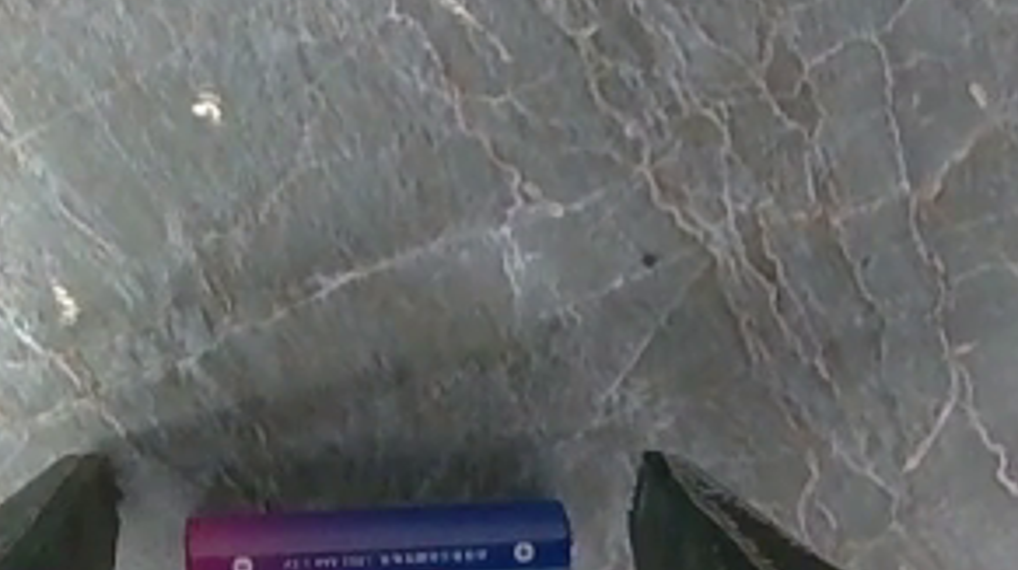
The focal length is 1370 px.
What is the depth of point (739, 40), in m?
0.143
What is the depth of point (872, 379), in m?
0.158
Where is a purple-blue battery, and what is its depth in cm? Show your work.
Pixel: (484, 543)
Edges: (185, 562), (570, 545)
Apparent span = √((570 − 185)² + (562 − 545)²) = 385 px
Physical span ≈ 4.2 cm
Depth = focal length × physical span / apparent span = 1370 × 4.2 / 385 = 14.9 cm
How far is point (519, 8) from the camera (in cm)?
14.0
